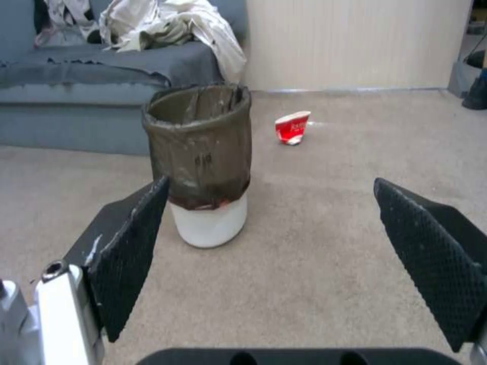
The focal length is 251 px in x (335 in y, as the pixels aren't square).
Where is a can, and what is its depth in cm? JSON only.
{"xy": [203, 168], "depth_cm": 50.3}
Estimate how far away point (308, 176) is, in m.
0.801
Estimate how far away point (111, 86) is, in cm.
91.3
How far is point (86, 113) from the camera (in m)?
1.020
